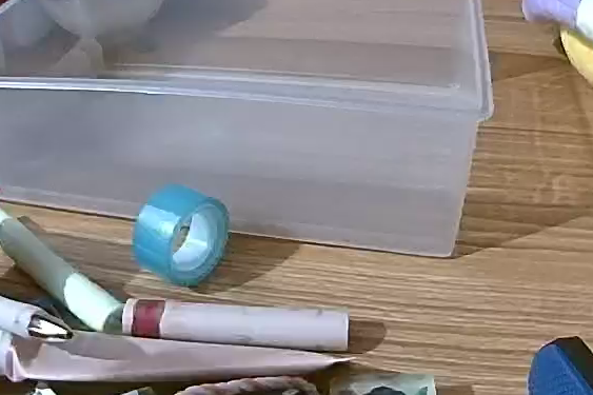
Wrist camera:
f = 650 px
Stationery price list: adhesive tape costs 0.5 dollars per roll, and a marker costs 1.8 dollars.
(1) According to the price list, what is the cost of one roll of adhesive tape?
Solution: One roll of adhesive tape costs 0.5 dollars.
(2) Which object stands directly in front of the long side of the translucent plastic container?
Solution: The blue roll of tape.
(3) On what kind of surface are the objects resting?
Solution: The objects are resting on a brown surface with a wood-grain appearance.
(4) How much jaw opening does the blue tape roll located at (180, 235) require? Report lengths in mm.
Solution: 40 mm
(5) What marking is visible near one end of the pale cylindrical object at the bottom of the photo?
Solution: A dark red band is visible near its left end.
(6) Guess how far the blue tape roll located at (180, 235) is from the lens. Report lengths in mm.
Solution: 258 mm
